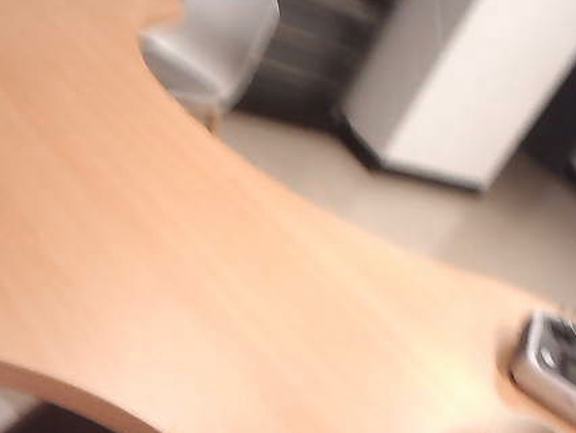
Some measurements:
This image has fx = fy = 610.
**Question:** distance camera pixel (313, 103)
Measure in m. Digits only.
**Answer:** 3.73

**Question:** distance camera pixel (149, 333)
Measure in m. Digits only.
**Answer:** 0.52

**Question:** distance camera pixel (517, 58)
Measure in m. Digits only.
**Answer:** 3.41

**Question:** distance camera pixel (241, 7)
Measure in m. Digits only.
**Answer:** 2.12

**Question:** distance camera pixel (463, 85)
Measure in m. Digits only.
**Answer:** 3.40

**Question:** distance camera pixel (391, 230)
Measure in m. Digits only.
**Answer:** 2.83

